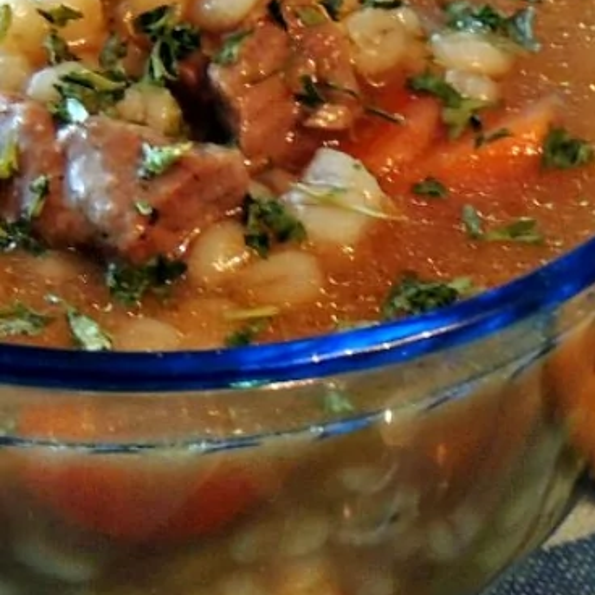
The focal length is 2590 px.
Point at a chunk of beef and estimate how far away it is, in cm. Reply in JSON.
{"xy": [146, 199], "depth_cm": 31.8}
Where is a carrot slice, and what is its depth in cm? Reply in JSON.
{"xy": [139, 495], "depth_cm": 30.1}
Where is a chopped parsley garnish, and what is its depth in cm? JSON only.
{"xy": [493, 21], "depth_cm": 37.0}
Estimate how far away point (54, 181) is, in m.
0.324
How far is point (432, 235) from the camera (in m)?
0.339
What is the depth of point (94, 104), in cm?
33.5
